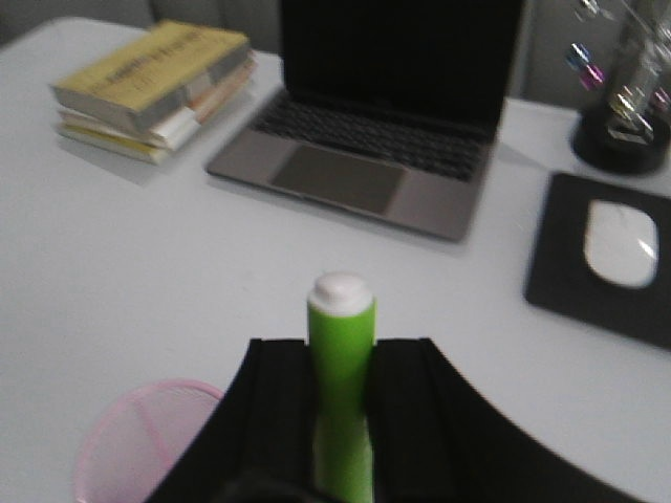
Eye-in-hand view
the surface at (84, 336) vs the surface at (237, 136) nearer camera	The surface at (84, 336)
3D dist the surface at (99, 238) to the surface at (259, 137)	22 cm
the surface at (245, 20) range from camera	107 cm
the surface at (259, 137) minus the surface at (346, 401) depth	53 cm
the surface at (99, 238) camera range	53 cm
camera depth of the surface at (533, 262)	49 cm
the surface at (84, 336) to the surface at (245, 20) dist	82 cm
